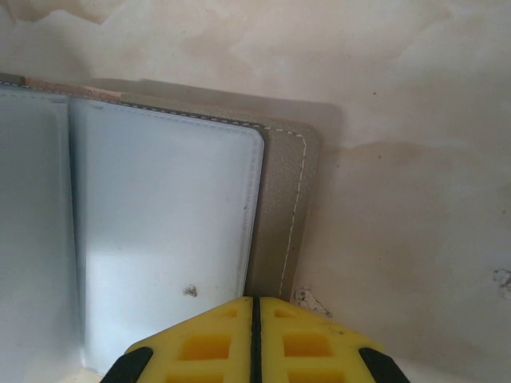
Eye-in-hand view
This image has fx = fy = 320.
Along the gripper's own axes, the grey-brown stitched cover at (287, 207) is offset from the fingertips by 0.8 cm to the right, 3.1 cm up and 0.8 cm forward.
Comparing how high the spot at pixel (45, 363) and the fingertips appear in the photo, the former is lower.
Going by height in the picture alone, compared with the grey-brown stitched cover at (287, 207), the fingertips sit lower.
